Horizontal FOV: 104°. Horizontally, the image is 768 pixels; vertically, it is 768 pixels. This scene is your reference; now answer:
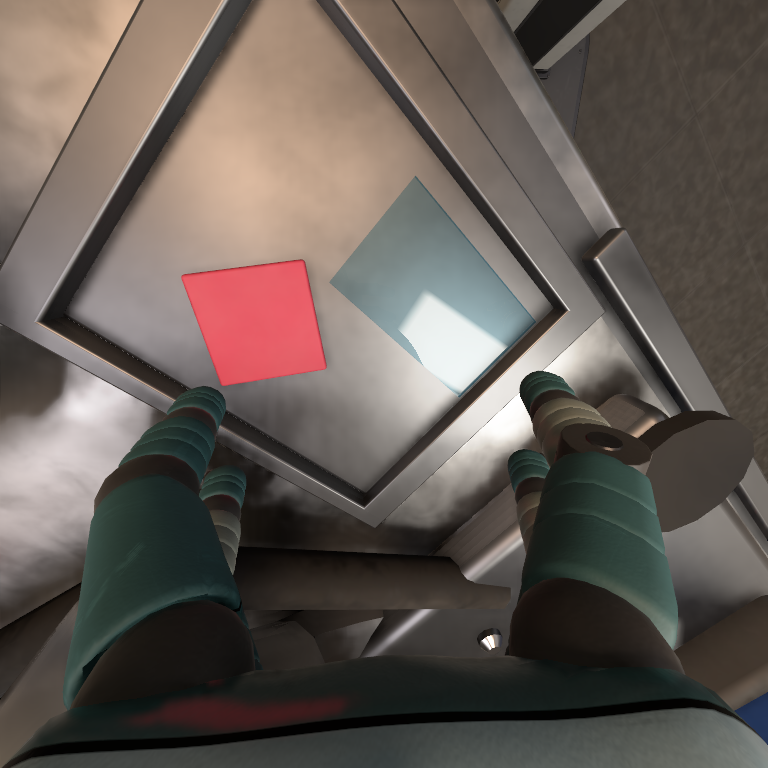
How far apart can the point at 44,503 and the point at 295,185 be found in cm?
42.4

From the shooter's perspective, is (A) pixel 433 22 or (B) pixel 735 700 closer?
(A) pixel 433 22

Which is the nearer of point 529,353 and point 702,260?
point 529,353

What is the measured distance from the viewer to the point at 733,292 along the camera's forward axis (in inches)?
53.02

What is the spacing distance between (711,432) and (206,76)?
537 mm

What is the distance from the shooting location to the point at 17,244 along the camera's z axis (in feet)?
0.684

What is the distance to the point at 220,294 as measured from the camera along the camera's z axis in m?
0.250

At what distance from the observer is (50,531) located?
339 millimetres

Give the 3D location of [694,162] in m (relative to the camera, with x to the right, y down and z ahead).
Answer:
(1.148, -0.819, 1.105)

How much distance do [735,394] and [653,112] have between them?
1486mm

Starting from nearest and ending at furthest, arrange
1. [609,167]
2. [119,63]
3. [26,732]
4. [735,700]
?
[26,732] → [119,63] → [735,700] → [609,167]

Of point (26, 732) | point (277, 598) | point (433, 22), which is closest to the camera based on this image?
point (26, 732)

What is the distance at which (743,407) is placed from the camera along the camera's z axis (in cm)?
164.2

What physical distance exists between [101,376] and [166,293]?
88 mm

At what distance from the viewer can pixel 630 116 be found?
39.98 inches

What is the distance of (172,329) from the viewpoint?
0.262m

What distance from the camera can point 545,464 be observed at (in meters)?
0.124

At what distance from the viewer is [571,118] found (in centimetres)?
78.0

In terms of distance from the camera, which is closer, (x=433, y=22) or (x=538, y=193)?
(x=433, y=22)

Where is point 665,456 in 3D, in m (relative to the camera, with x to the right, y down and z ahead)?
(0.293, 0.076, 0.311)

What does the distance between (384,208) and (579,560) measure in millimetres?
271

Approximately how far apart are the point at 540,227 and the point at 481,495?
1.092 feet

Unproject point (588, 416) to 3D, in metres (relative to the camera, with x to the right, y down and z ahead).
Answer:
(0.056, 0.009, 0.082)
